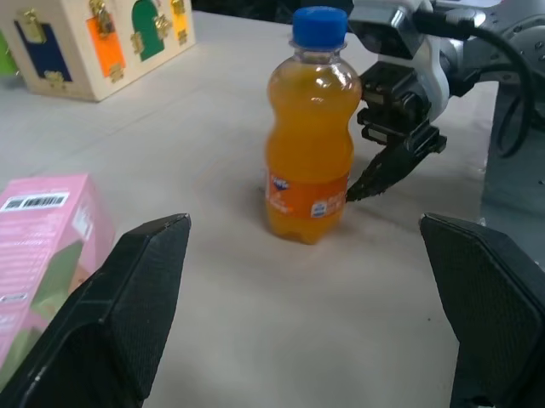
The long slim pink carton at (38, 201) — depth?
~197 mm.
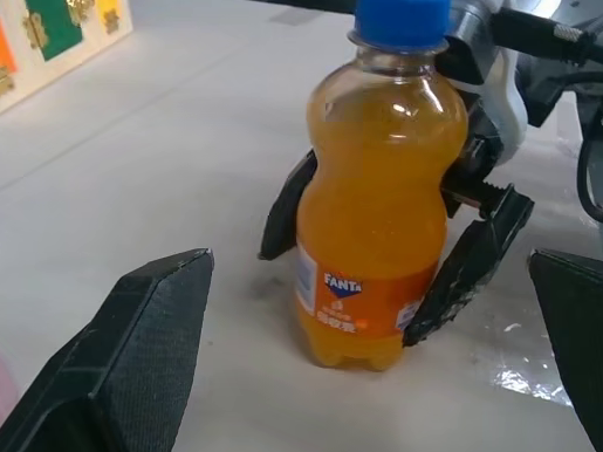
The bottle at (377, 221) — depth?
~154 mm.
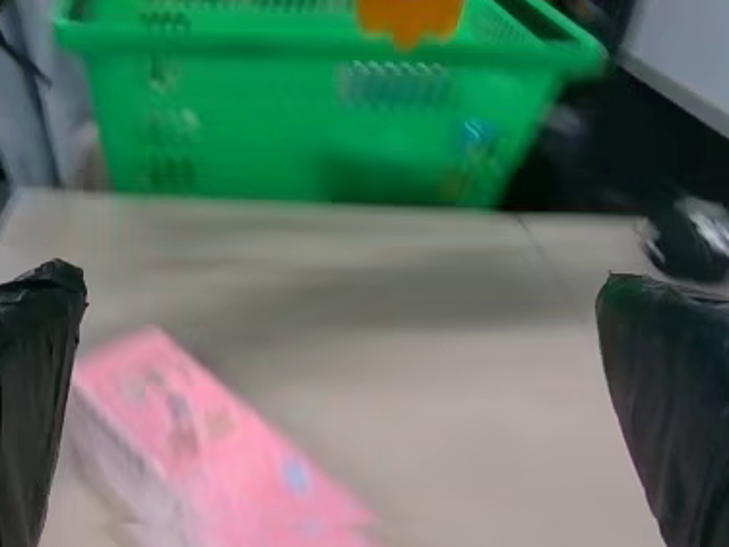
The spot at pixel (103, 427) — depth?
~315 mm.
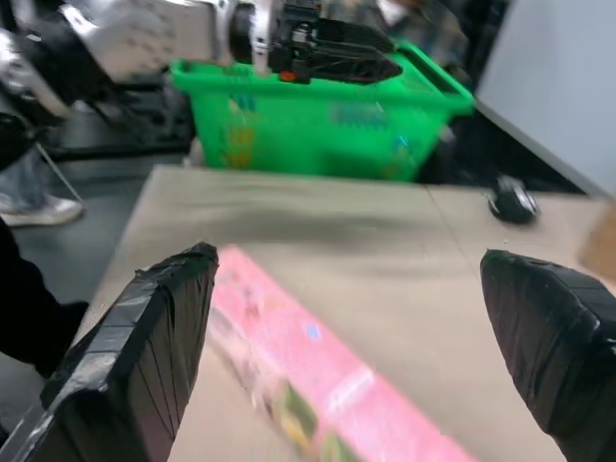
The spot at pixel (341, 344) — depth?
~268 mm.
